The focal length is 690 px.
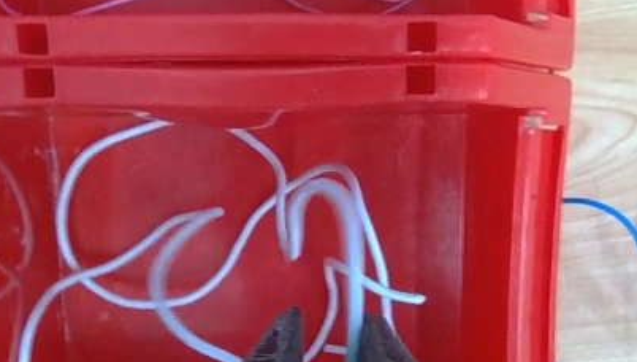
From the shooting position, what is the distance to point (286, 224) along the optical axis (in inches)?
9.49

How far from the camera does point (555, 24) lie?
199 millimetres

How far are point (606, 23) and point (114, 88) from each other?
17.4 centimetres

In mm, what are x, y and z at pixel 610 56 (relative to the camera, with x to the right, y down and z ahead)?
(105, -44, 247)

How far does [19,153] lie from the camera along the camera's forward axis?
0.21 m

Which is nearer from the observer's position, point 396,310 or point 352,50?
point 352,50

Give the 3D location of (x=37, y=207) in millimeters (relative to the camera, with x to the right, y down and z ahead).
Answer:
(-89, 9, 219)

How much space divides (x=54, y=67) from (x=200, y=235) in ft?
0.30

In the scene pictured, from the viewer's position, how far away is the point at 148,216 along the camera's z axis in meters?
0.24

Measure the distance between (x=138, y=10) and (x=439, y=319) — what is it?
0.15 m

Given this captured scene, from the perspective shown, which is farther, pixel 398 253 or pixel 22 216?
pixel 398 253

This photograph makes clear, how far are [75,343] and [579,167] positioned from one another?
0.19 metres

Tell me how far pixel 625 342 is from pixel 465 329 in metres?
0.07

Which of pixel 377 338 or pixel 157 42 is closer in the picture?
pixel 377 338

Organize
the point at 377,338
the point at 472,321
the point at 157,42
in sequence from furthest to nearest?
1. the point at 472,321
2. the point at 157,42
3. the point at 377,338

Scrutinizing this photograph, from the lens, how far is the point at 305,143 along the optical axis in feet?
0.79

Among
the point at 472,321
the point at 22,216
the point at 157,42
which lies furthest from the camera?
the point at 472,321

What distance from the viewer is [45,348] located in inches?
8.66

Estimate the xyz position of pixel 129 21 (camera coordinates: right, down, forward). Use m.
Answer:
(-0.044, -0.036, 0.163)

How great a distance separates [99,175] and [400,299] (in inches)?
4.47

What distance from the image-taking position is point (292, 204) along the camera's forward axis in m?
0.24

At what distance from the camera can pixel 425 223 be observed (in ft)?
0.80

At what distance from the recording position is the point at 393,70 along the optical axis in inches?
6.45
